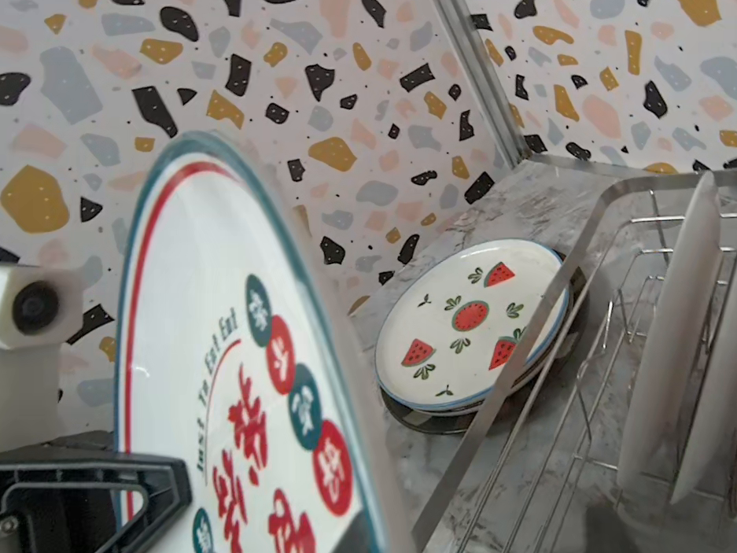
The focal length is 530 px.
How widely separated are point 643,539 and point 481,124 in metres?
0.624

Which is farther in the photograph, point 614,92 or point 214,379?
point 614,92

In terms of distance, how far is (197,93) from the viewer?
0.677 metres

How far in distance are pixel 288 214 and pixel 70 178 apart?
0.644 meters

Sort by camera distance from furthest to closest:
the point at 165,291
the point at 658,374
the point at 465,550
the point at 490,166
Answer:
1. the point at 490,166
2. the point at 465,550
3. the point at 658,374
4. the point at 165,291

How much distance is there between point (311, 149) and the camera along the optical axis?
0.735 meters

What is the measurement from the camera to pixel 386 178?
779 millimetres

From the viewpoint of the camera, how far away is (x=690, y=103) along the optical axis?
492 mm

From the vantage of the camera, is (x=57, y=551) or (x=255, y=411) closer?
(x=255, y=411)

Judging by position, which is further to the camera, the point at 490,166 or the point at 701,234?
the point at 490,166

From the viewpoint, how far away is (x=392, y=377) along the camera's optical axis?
0.520 meters

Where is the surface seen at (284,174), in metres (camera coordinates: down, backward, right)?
(-0.129, -0.731, -0.103)

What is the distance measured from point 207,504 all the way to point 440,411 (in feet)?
0.942

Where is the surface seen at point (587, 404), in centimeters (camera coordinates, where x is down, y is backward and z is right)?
(9.7, -40.9, 17.8)

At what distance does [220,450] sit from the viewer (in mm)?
183

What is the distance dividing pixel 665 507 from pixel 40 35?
2.322ft

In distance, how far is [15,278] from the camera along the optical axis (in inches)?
10.01

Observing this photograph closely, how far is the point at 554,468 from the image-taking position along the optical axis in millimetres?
389

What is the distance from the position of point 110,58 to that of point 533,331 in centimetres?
55.0

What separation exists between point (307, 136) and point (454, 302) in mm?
314

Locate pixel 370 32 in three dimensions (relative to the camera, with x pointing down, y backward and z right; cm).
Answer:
(-31.3, -71.7, 0.6)

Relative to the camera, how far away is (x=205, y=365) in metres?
0.189

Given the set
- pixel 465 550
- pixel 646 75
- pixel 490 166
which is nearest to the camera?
pixel 465 550
